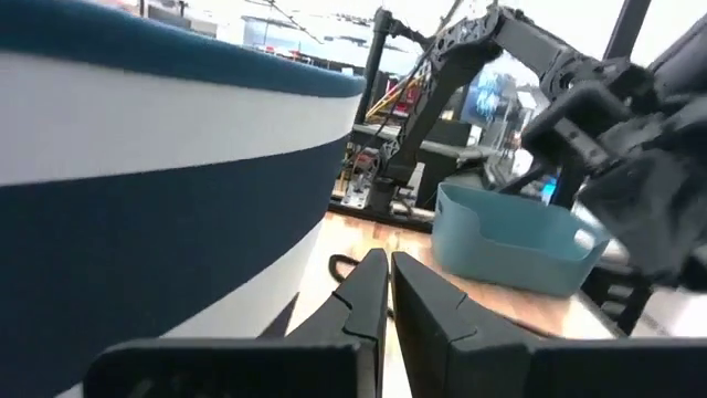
(1) distance from camera to the spot at pixel (415,355)?
Solution: 8.0 cm
(2) How far is the spot at pixel (409,133) from me, looking through this camera?
Solution: 66.5 cm
(3) Does the spot at pixel (315,320) appear closer to the camera than the spot at pixel (616,268) in this picture? Reply YES or NO.
Solution: YES
(4) What's the camera's distance to the spot at pixel (605,207)?
Solution: 23.0 cm
(5) 13 cm: is the spot at pixel (442,369) farther than that from the camera? Reply YES or NO.
Solution: NO
(6) How far does the spot at pixel (399,163) lie from the point of view of this shot?
Solution: 71.1 cm
(7) Let me check the distance from the spot at pixel (616,268) to the spot at pixel (315,320).
Solution: 88.2 cm
